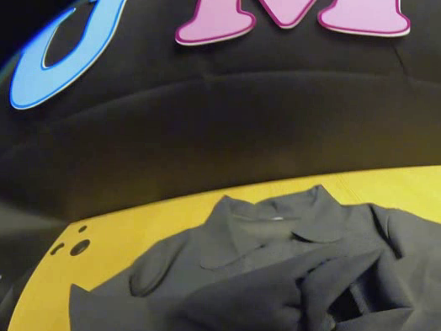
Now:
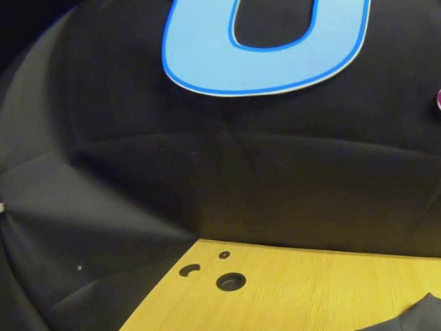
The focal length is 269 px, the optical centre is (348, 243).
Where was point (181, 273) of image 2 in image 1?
[51, 254]
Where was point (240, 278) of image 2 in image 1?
[86, 243]
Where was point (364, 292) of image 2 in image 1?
[168, 228]
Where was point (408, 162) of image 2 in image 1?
[171, 97]
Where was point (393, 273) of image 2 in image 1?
[202, 205]
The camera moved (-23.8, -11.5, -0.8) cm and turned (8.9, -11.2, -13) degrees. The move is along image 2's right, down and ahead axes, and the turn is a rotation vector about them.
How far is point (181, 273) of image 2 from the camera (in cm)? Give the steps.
In image 1: (51, 254)
Lens distortion: too large to triangulate
Depth by eye ≈ 42.4 cm
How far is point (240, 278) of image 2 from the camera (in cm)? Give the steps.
In image 1: (86, 243)
Lens distortion: too large to triangulate
Depth by eye ≈ 43.7 cm
